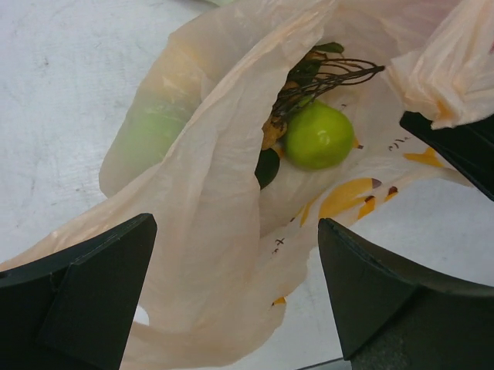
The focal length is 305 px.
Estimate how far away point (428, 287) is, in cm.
6.6
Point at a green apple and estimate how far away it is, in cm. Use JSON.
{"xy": [318, 136], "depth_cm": 29.8}
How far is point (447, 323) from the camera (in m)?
0.053
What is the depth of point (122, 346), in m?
0.115
